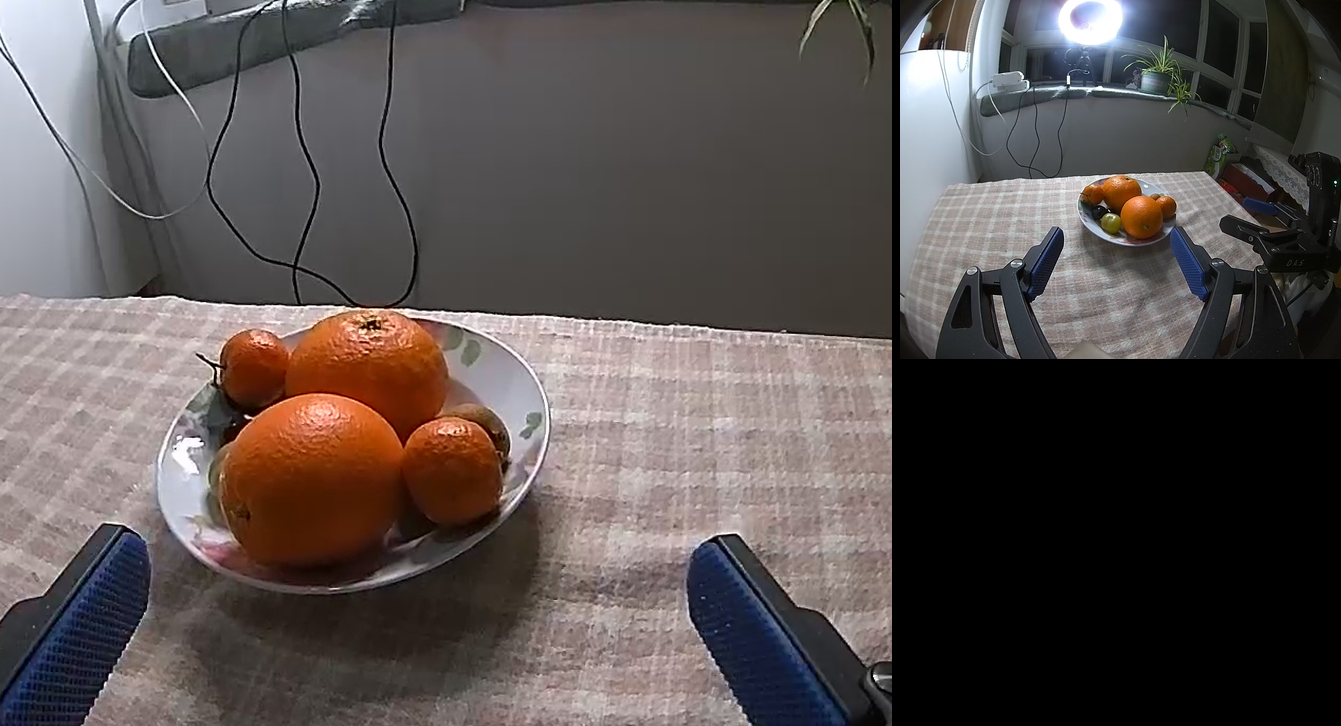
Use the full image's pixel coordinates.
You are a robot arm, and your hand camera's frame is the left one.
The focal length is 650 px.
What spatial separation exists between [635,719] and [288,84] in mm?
639

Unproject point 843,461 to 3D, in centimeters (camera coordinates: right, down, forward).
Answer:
(19.3, 4.8, 27.1)

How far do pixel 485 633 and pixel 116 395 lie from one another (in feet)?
0.938

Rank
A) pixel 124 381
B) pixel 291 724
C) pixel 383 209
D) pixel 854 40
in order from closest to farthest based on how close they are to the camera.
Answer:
1. pixel 291 724
2. pixel 124 381
3. pixel 854 40
4. pixel 383 209

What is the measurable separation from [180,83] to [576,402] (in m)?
0.590

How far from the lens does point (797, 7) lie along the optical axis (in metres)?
0.469

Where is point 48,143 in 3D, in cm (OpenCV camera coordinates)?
(-45.3, -25.0, 61.4)

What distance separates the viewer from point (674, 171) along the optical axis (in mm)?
595

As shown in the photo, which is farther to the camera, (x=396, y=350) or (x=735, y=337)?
(x=735, y=337)

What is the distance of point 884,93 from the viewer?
0.484 metres

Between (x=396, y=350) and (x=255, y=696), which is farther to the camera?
(x=396, y=350)

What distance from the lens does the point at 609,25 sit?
53.1 centimetres

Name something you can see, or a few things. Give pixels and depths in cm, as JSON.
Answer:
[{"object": "white plate", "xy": [518, 470], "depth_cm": 25.8}]

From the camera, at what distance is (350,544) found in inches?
8.72

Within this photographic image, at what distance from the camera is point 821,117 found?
521mm

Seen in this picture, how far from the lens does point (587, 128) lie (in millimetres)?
594

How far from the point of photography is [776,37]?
1.612ft

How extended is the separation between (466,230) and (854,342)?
0.436 metres
